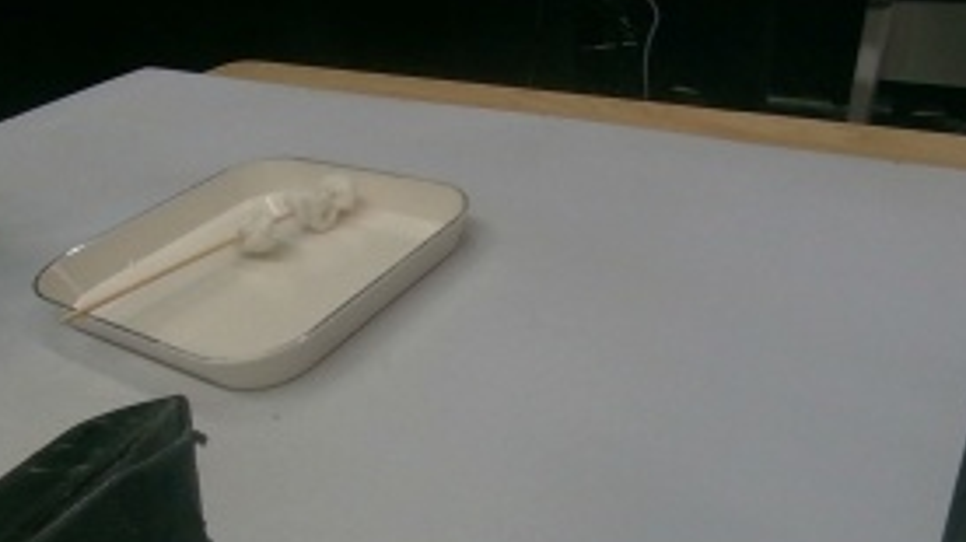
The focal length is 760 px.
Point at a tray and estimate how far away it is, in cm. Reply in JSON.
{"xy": [330, 340], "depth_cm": 28.0}
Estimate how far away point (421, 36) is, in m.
1.66
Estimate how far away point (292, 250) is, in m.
0.36
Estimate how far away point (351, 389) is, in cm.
27.0
